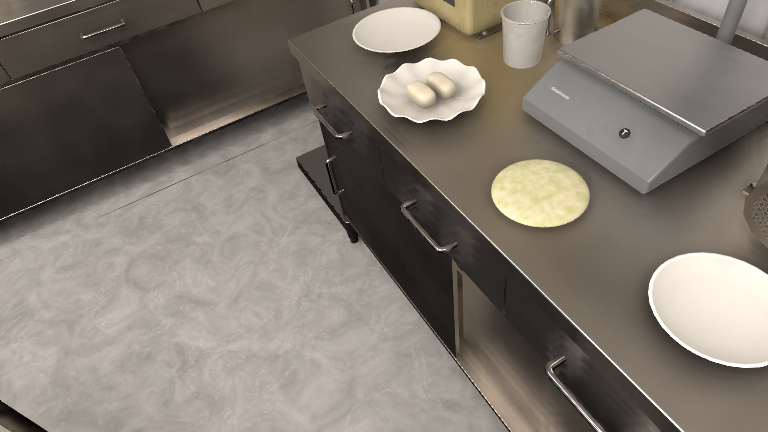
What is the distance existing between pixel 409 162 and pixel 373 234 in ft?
2.092

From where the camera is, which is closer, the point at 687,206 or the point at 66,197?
the point at 687,206

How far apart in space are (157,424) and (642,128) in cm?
148.4

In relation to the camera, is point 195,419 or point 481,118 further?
point 195,419

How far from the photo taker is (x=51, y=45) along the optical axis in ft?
5.798

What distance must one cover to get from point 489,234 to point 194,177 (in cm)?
175.4

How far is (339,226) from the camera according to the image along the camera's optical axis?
1.996 metres

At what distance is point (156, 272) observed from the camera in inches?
76.80

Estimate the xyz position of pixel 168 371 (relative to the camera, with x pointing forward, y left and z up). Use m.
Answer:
(1.667, 0.675, -0.487)

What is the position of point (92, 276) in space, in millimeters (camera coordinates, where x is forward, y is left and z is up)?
(1975, 1082, -225)

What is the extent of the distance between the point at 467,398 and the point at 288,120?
1.542 m

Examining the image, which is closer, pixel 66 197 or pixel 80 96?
pixel 80 96

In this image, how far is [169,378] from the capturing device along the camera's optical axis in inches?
64.94

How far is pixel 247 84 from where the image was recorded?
2297 millimetres

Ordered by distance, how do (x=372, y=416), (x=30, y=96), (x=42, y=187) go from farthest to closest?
(x=42, y=187)
(x=30, y=96)
(x=372, y=416)

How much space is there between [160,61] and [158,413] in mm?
1288

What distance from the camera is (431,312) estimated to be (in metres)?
1.437

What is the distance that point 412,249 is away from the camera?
1.328 metres

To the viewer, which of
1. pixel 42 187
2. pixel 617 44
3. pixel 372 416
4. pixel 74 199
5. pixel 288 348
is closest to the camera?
pixel 617 44

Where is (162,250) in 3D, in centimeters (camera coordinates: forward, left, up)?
(202.2, 84.2, -13.1)

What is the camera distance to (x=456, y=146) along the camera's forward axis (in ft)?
3.308

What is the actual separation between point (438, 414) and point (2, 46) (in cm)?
176.5

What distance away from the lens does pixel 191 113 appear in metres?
2.246
